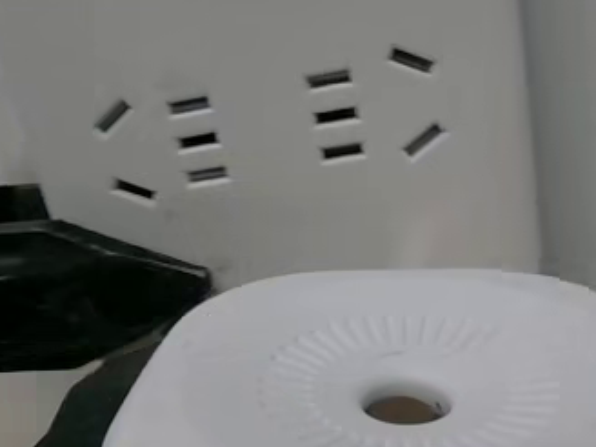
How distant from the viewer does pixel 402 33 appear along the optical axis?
4.66 inches

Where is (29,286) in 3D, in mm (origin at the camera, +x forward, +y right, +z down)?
(125, -47, 11)

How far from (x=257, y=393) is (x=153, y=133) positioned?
7.0 cm

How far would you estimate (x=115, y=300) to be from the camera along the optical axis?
13.0cm

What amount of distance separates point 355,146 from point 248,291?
0.044 metres

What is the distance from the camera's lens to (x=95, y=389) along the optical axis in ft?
0.260

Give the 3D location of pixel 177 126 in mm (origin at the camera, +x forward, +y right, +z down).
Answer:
(127, -21, -17)

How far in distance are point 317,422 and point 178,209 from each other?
0.074 meters

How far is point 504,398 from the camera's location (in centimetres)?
6.8

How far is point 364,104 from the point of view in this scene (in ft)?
0.403

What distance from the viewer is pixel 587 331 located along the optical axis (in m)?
0.078

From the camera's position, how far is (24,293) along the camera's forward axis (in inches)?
4.93

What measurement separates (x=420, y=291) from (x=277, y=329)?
2.0 cm

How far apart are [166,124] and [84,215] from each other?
0.025 m

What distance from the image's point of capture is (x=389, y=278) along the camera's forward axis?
0.305 ft

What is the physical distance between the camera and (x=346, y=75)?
0.401ft

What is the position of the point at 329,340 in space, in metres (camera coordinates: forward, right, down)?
(0.080, 0.004, 0.013)

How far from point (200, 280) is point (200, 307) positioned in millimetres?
45
